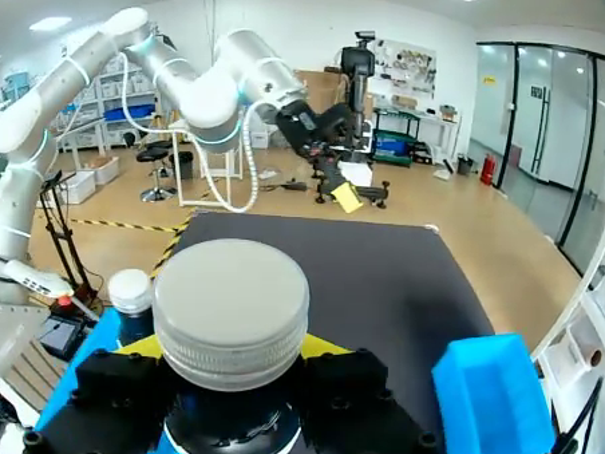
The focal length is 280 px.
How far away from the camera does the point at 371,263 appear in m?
0.61

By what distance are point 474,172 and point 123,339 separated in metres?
5.20

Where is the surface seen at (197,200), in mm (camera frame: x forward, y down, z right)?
(2422, -246, -939)

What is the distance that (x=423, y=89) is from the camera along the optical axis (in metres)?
4.00

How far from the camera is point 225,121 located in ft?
1.47

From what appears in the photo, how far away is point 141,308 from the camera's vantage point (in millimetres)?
201

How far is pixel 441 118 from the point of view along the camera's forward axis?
4.13 metres

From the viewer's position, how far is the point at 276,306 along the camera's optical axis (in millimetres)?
70

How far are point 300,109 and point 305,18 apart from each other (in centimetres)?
423.6

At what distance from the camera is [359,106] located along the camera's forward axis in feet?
7.75

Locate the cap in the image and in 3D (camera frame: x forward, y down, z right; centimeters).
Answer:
(230,311), at (6.6, 2.1, -1.7)

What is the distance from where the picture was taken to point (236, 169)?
299.3 cm

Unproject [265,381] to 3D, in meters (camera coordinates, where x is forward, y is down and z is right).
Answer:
(0.069, 0.042, -0.008)

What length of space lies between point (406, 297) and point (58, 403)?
586 millimetres

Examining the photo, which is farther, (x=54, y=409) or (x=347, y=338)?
(x=347, y=338)

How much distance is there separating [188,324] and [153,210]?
2.45 meters

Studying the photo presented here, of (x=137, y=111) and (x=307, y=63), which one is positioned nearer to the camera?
(x=137, y=111)
